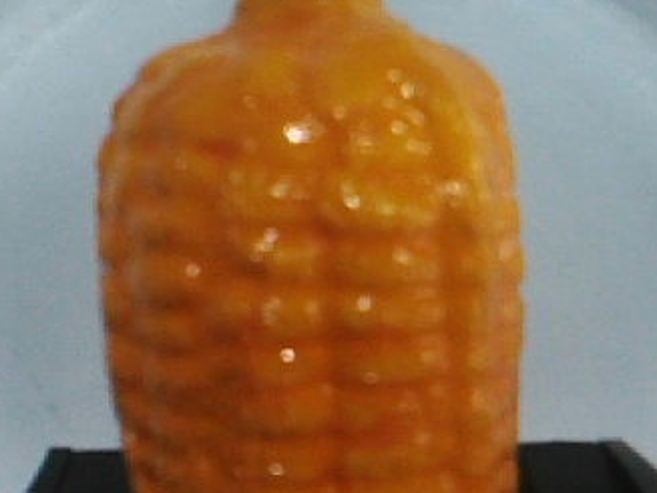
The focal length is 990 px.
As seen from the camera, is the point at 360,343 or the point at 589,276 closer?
the point at 360,343

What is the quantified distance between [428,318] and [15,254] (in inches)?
4.31

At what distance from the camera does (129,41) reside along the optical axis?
169mm

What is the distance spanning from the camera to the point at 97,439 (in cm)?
17.4

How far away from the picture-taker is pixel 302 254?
0.272 ft

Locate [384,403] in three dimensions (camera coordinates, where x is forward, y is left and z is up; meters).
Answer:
(0.085, -0.005, -0.014)

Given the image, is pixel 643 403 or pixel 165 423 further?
pixel 643 403

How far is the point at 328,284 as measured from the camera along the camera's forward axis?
8.4cm

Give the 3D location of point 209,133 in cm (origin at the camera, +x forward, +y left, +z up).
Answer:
(8.4, 1.0, 1.0)

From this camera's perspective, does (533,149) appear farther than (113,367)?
Yes

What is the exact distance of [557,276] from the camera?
0.553 feet

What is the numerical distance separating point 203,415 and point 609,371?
0.333ft

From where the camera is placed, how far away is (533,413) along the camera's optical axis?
0.17 m

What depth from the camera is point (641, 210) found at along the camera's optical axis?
0.17 meters

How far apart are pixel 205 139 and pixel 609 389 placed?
0.11 meters

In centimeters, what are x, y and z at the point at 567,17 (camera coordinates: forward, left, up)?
(16.9, -4.1, 3.9)

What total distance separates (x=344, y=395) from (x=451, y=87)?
0.095 ft

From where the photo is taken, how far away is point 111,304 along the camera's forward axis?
9.1 cm

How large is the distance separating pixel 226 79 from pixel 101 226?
1.9cm

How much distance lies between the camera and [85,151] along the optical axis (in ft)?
0.57
